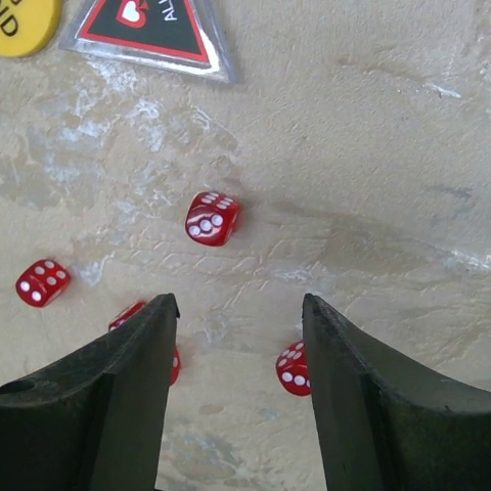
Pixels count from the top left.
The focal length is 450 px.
the red die at (x=44, y=280) how wide
(A) 23 millimeters
(B) 3 millimeters
(C) 12 millimeters
(D) 6 millimeters
A
distance from the red die at (x=44, y=280) to the yellow token at (x=11, y=26)?
(A) 65 millimeters
(B) 111 millimeters
B
Say the depth of the red die at (x=44, y=280).
(A) 211 millimeters
(B) 117 millimeters
A
